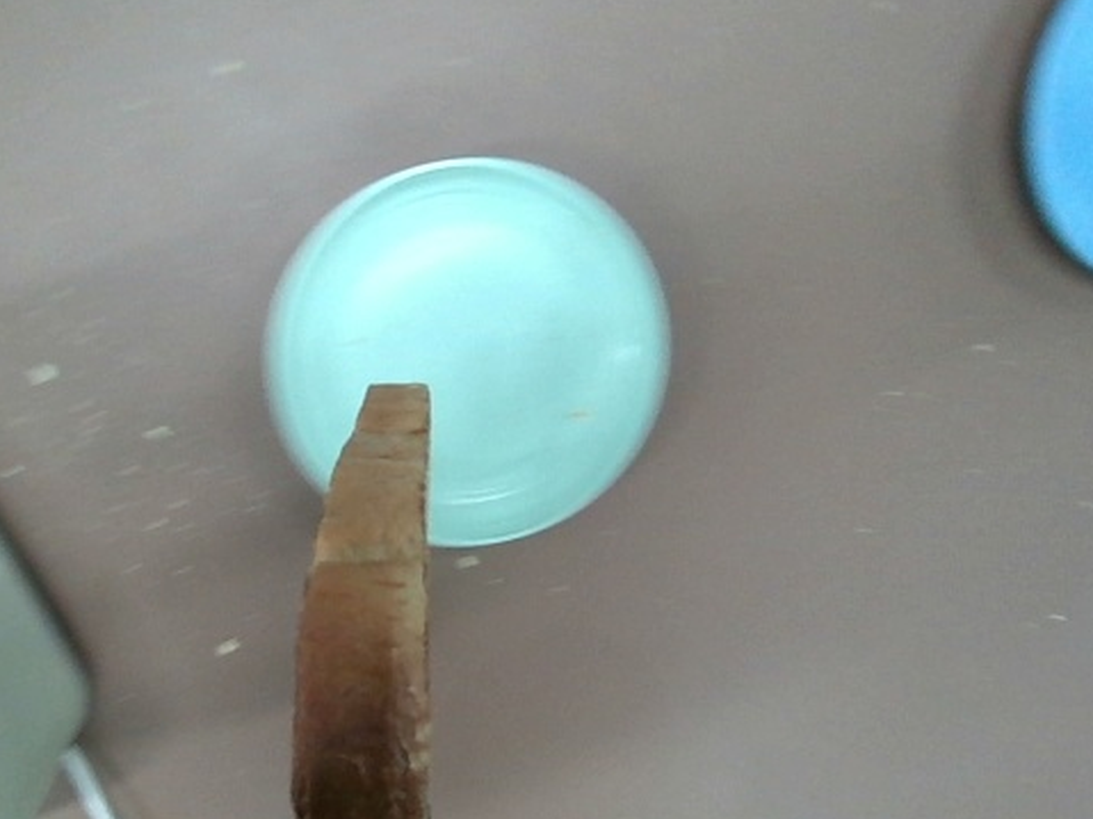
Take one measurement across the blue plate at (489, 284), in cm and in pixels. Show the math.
Real size ≈ 20.7 cm
Edges: (292, 262), (649, 430)
Size in pixels = √((649 − 292)² + (430 − 262)²) = 395 px
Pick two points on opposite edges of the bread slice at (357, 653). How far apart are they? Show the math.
Real size ≈ 1.7 cm
Edges: (298, 652), (426, 655)
Size in pixels = √((426 − 298)² + (655 − 652)²) = 128 px
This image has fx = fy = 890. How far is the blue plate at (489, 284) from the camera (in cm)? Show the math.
Distance = focal length × real size ÷ size in pixels = 890 × 20.7 ÷ 395 = 46.6 cm
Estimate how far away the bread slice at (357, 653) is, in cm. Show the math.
Distance = focal length × real size ÷ size in pixels = 890 × 1.7 ÷ 128 = 11.8 cm
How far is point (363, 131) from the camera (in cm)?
43.4
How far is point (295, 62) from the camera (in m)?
0.422
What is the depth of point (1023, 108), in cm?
44.4
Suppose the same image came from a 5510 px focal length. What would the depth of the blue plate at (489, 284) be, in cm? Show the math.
Distance = focal length × real size ÷ size in pixels = 5510 × 20.7 ÷ 395 = 288.8 cm
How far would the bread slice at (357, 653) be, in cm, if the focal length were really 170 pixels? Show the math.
Distance = focal length × real size ÷ size in pixels = 170 × 1.7 ÷ 128 = 2.3 cm
